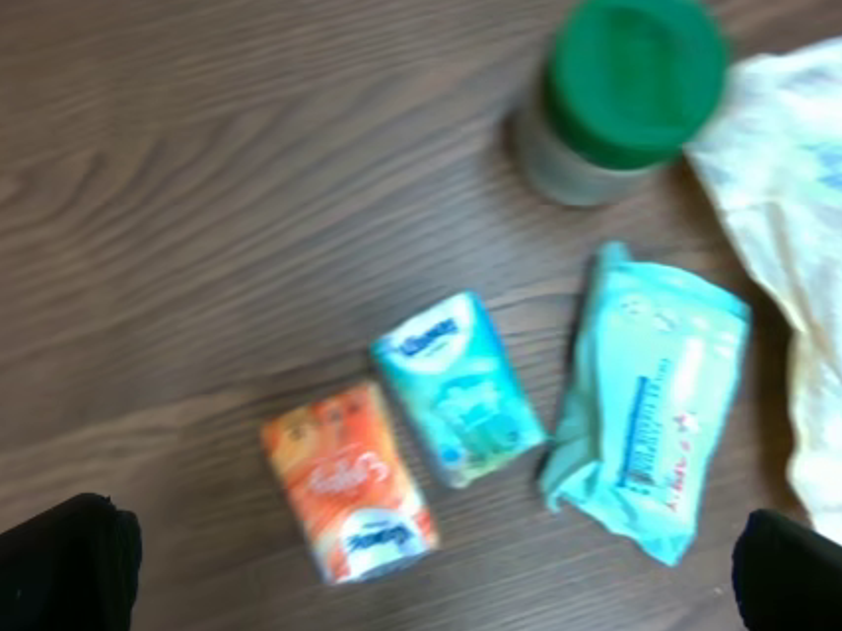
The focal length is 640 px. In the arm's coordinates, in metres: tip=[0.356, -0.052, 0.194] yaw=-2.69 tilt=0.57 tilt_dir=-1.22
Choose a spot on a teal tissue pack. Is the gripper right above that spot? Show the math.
Teal tissue pack: at (440, 357)
Going straight down, the gripper lands at: (404, 437)
Error right in the picture ≈ 0.015 m
Error up in the picture ≈ 0.033 m
Picture right, in the arm's axes = (cos(yaw), sin(yaw)) = (cos(-2.69), sin(-2.69)) = (-0.900, -0.436)
Picture up, in the arm's axes = (-sin(yaw), cos(yaw)) = (0.436, -0.900)
Move = error right × picture right + error up × picture up = 0.015 × (-0.900, -0.436) + 0.033 × (0.436, -0.900) = (0.001, -0.036) m
Goal = tip + move = (0.356, -0.052) + (0.001, -0.036) = (0.357, -0.088) m
Distance to move = √(0.001² + (-0.036)²) = 0.036 m
Lined up (within 0.02 m)? 0.036 ≥ 0.02, so no
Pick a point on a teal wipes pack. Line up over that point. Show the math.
Teal wipes pack: at (663, 328)
Going straight down, the gripper lands at: (404, 437)
Error right in the picture ≈ 0.114 m
Error up in the picture ≈ 0.047 m
Picture right, in the arm's axes = (cos(yaw), sin(yaw)) = (cos(-2.69), sin(-2.69)) = (-0.900, -0.436)
Picture up, in the arm's axes = (-sin(yaw), cos(yaw)) = (0.436, -0.900)
Move = error right × picture right + error up × picture up = 0.114 × (-0.900, -0.436) + 0.047 × (0.436, -0.900) = (-0.082, -0.092) m
Goal = tip + move = (0.356, -0.052) + (-0.082, -0.092) = (0.274, -0.144) m
Distance to move = √((-0.082)² + (-0.092)²) = 0.123 m
Lined up before the move (within 0.02 m)? 0.123 ≥ 0.02, so no
